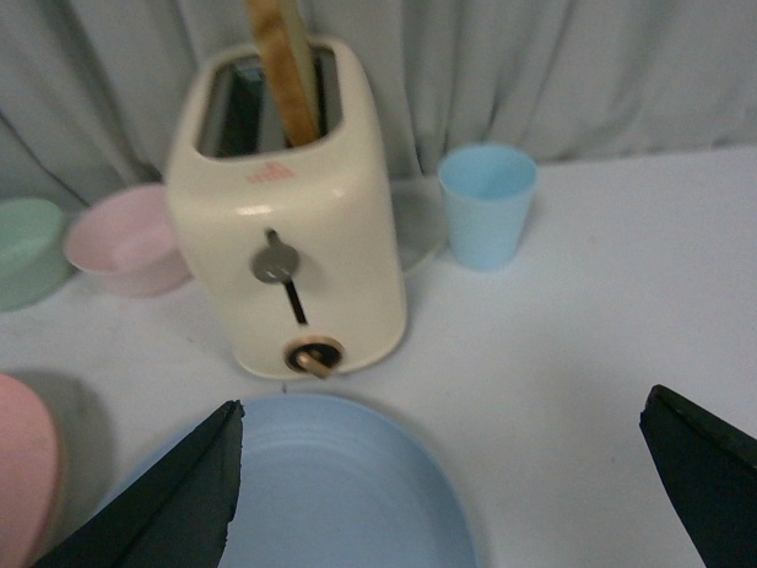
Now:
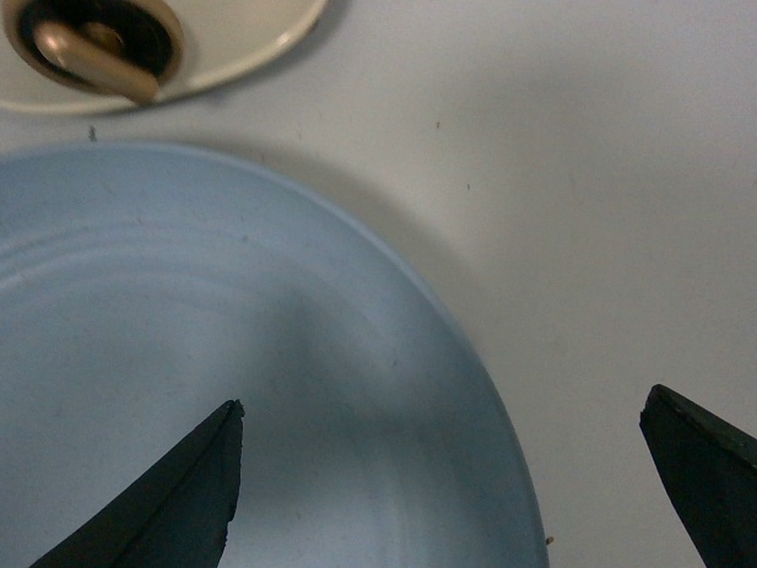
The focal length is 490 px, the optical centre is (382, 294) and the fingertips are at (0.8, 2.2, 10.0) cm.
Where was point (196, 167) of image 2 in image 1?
[341, 407]
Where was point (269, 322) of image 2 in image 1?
[362, 479]
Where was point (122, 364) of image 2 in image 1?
[291, 496]
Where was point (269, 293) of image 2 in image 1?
[363, 466]
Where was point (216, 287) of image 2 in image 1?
[339, 462]
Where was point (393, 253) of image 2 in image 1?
[422, 450]
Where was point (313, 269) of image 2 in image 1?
[385, 456]
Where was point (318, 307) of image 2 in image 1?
[387, 475]
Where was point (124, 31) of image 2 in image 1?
[323, 352]
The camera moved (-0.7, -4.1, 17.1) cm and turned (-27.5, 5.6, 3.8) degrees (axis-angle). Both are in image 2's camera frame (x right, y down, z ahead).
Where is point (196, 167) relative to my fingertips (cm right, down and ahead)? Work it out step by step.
Same point in image 1: (341, 407)
Lens distortion: small
With the camera's turn undone = (341, 407) rotated by (27.5, -5.6, -3.8) degrees = (291, 171)
Shift in x = 291 - 196 = 95 px
Pixels from centre = 291 - 382 = -91 px
Depth = (focal length * move right - pixels from centre * move ahead) / shift = (490 * (-0.7) - (-91) * 17.1) / 95 = (-343 - (-1556.1)) / 95 = 1213.1 / 95 = 12.8 cm
Right of the camera = (x - centre x) * depth / focal length = (196 - 382) * 12.8 / 490 = -4.9 cm
Down from the camera = (y - centre y) * depth / focal length = (167 - 294) * 12.8 / 490 = -3.3 cm
Offset = (right, down, depth) - fingertips = (-4.9, -3.3, 12.8) - (0.8, 2.2, 10.0) = (-5.7, -5.5, 2.8) cm
Would the fingertips close on that exact spot? no
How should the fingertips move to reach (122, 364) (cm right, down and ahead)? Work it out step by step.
Same point in image 1: (291, 496)
Lens distortion: small
With the camera's turn undone = (291, 496) rotated by (27.5, -5.6, -3.8) degrees = (254, 259)
Shift in x = 254 - 122 = 132 px
Pixels from centre = 254 - 382 = -128 px
Depth = (focal length * move right - pixels from centre * move ahead) / shift = (490 * (-0.7) - (-128) * 17.1) / 132 = (-343 - (-2188.8)) / 132 = 1845.8 / 132 = 14.0 cm
Right of the camera = (x - centre x) * depth / focal length = (122 - 382) * 14.0 / 490 = -7.4 cm
Down from the camera = (y - centre y) * depth / focal length = (364 - 294) * 14.0 / 490 = 2.0 cm
Offset = (right, down, depth) - fingertips = (-7.4, 2.0, 14.0) - (0.8, 2.2, 10.0) = (-8.2, -0.2, 4.0) cm
Would the fingertips close on that exact spot? no
